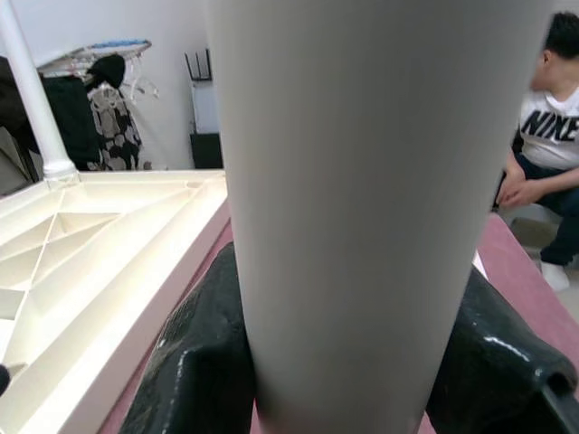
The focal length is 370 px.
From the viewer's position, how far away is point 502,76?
46mm

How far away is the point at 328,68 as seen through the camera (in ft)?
0.148

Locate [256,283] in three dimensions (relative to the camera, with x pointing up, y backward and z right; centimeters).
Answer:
(-1.1, -5.5, -0.5)

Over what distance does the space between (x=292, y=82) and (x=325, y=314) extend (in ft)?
0.106

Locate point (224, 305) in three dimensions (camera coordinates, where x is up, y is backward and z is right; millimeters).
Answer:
(-15, -61, -11)

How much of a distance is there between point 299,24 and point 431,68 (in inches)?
0.66

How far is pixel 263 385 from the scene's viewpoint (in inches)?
2.47

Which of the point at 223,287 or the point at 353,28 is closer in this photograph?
the point at 353,28

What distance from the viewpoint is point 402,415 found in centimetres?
6.2

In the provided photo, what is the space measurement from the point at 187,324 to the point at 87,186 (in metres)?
0.823

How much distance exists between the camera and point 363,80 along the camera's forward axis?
0.147 ft

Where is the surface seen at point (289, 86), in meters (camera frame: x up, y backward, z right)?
(0.017, -0.048, 0.000)

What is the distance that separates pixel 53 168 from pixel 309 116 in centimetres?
89.3

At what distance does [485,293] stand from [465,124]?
0.101 feet

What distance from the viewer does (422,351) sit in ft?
0.186

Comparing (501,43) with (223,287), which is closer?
(501,43)

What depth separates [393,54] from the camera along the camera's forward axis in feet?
0.140

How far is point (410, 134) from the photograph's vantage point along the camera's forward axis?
0.155ft

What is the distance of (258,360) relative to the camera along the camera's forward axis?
61 mm
